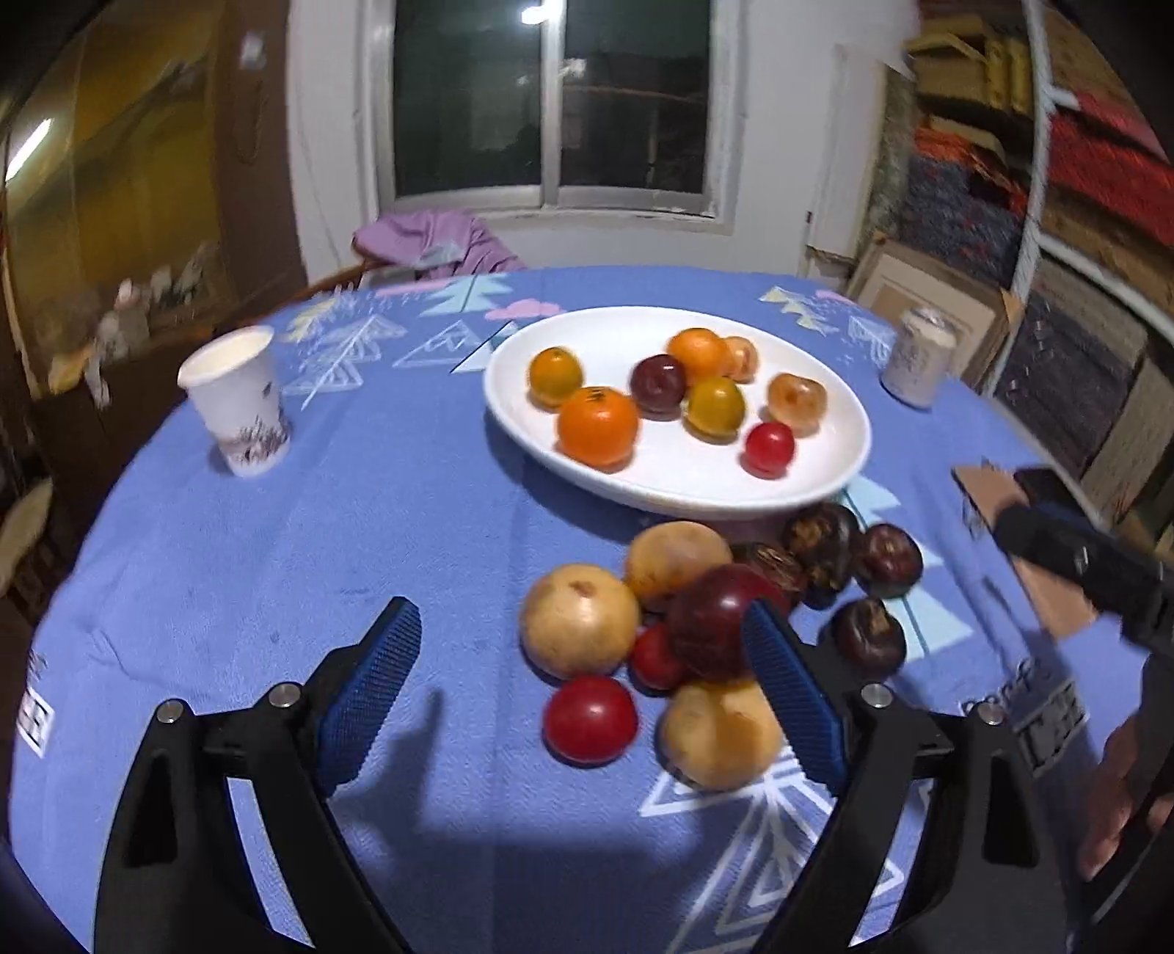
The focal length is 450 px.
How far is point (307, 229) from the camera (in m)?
1.057
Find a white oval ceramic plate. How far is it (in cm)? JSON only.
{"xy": [679, 475], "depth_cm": 25.1}
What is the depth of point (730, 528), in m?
0.231
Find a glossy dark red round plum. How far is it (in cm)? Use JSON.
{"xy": [588, 720], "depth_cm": 13.3}
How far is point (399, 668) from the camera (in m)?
0.096
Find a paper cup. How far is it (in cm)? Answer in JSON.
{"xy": [230, 382], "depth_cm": 20.6}
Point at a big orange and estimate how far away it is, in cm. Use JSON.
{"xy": [596, 419], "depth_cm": 22.8}
